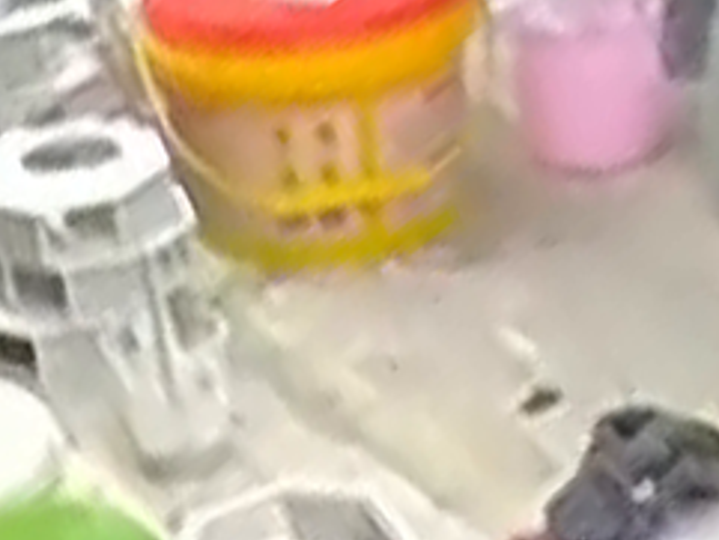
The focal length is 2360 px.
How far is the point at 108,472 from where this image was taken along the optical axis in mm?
1203

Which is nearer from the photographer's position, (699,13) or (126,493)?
(126,493)

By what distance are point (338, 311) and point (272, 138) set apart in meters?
0.107

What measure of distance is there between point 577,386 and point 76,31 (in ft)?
1.302

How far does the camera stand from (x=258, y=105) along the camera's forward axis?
53.49 inches

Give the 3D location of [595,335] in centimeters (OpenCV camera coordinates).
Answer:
(12.1, 3.4, 122.9)

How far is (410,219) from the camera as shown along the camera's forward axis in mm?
1397

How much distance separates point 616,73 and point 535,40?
2.19 inches

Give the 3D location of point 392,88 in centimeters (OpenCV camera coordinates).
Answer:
(1.8, -10.4, 136.2)

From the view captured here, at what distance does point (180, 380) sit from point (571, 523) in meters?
0.217

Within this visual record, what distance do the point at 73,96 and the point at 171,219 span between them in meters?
0.178

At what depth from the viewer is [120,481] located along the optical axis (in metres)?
1.199

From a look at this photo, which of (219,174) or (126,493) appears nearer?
(126,493)

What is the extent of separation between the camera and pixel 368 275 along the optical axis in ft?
4.491

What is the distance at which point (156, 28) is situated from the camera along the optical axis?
1.434m

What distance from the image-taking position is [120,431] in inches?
47.18

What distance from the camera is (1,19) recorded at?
140.9cm

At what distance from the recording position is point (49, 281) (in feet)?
4.208

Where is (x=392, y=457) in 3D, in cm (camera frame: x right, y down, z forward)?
(1.7, 9.9, 124.2)

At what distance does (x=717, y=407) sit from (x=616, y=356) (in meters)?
0.058
